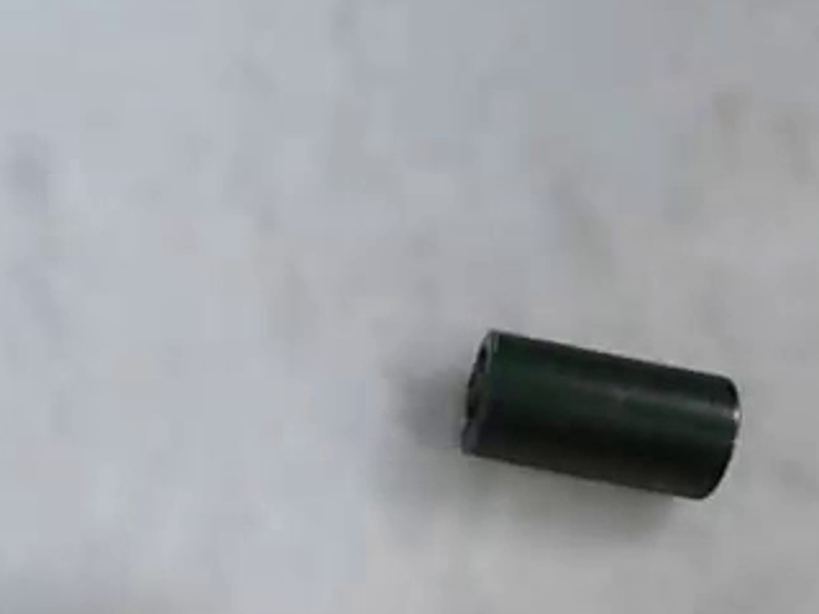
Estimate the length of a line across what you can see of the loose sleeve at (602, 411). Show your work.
True span ≈ 1.7 cm
Edge pixels: (589, 478), (613, 355)
Span in pixels = √((613 - 589)² + (478 - 355)²) = 125 px
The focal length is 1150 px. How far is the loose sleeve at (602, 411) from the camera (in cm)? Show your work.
Depth = focal length × true span / span in pixels = 1150 × 1.7 / 125 = 15.6 cm
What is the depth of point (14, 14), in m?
0.181
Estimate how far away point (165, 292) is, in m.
0.168
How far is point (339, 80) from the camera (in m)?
0.181
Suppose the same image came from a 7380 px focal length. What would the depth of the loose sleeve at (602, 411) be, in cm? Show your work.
Depth = focal length × true span / span in pixels = 7380 × 1.7 / 125 = 100.4 cm
